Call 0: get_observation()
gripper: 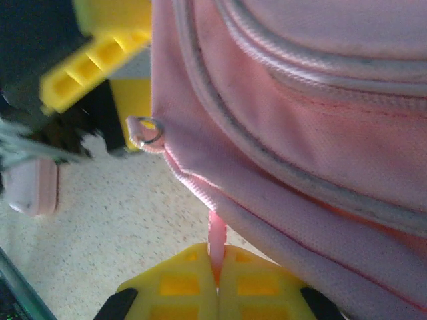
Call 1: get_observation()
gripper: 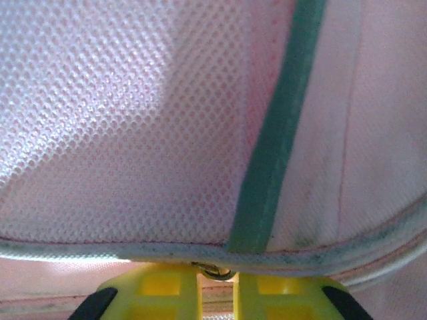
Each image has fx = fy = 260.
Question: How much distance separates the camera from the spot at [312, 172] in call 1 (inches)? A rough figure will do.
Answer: 3 inches

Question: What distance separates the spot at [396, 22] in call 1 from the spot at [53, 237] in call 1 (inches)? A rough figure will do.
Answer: 4 inches

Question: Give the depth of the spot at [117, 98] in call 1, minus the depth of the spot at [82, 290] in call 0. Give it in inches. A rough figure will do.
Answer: -10 inches

